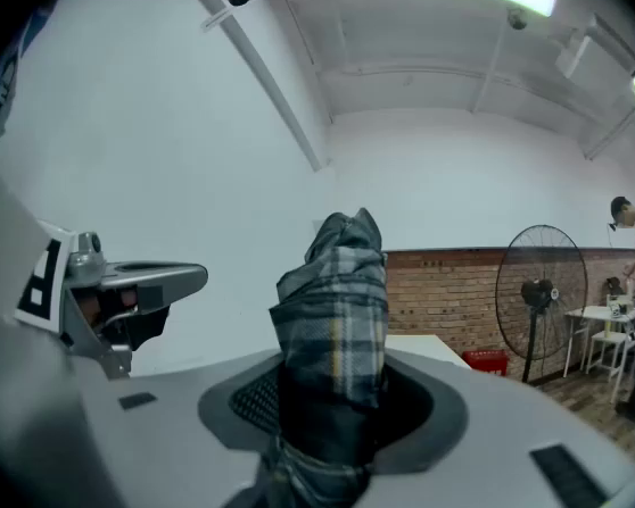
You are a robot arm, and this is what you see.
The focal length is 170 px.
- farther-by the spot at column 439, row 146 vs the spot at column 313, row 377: 1.267 m
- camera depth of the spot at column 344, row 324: 0.075 m
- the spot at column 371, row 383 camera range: 0.068 m
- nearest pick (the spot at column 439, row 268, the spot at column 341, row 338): the spot at column 341, row 338
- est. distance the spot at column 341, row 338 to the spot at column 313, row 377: 0.026 m
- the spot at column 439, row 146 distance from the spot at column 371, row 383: 2.097 m
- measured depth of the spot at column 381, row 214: 1.396 m
